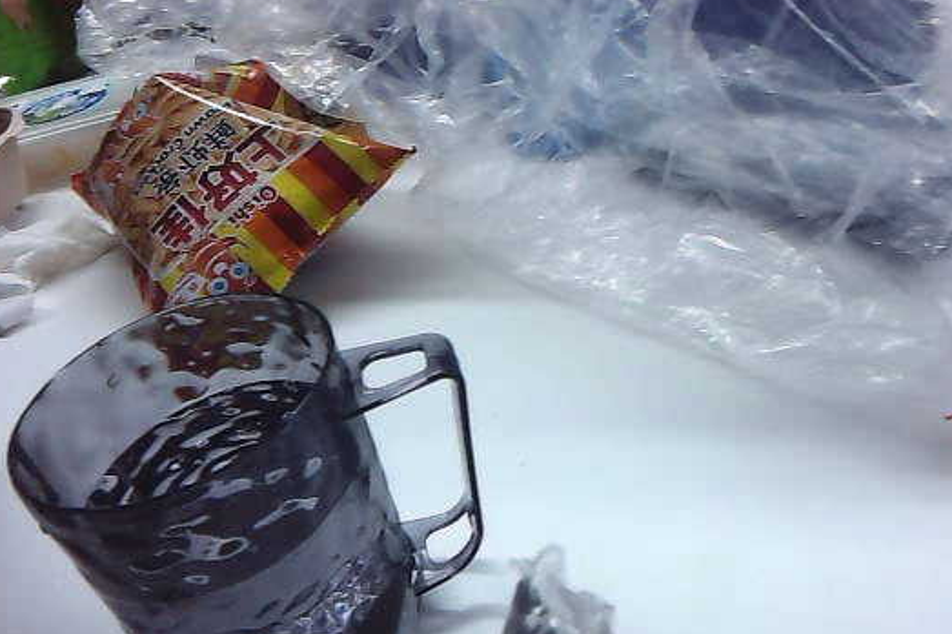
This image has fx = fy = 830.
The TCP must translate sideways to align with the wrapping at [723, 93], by 0.082 metres right.
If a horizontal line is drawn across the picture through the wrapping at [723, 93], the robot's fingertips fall below it.
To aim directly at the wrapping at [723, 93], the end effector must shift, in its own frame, down.
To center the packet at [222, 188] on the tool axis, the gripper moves 0.148 metres left and 0.095 metres down.
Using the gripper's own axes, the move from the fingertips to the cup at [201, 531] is 0.064 metres left, 0.058 metres down and 0.056 metres forward.
